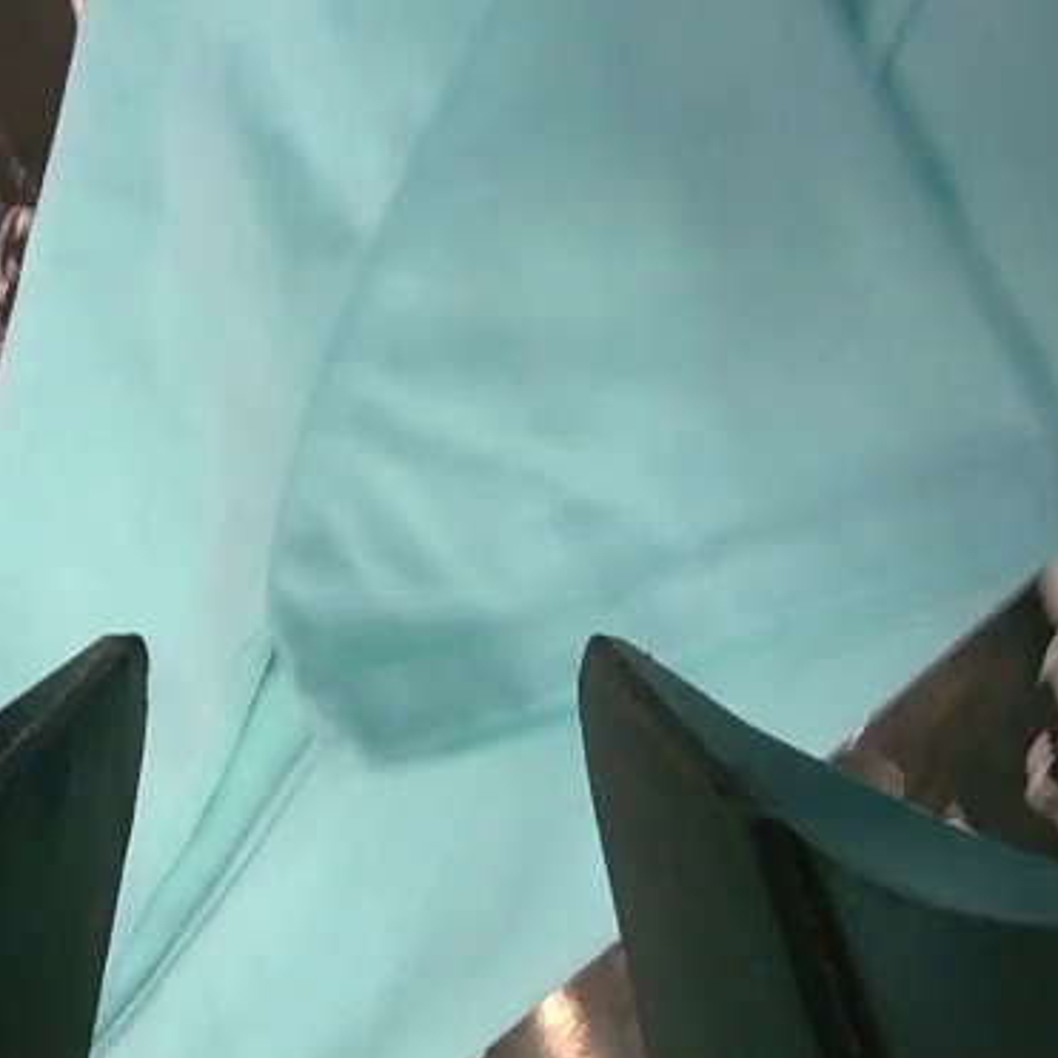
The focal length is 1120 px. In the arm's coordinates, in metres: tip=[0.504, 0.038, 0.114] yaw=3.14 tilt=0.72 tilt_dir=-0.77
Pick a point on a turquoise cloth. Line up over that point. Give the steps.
Turquoise cloth: at (694, 240)
Where the gripper would land: (635, 440)
Offset right in the image ≈ 0.009 m
Offset up in the image ≈ 0.041 m
Image right, in the arm's axes = (cos(yaw), sin(yaw)) = (cos(3.14), sin(3.14)) = (-1.000, 0.002)
Image up, in the arm's axes = (-sin(yaw), cos(yaw)) = (-0.002, -1.000)
Move = offset right × image right + offset up × image up = 0.009 × (-1.000, 0.002) + 0.041 × (-0.002, -1.000) = (-0.009, -0.041) m
Goal = tip + move = (0.504, 0.038) + (-0.009, -0.041) = (0.495, -0.003) m
Length of the move = √((-0.009)² + (-0.041)²) = 0.042 m
Lined up before moving (within 0.02 m)? 0.042 ≥ 0.02, so no
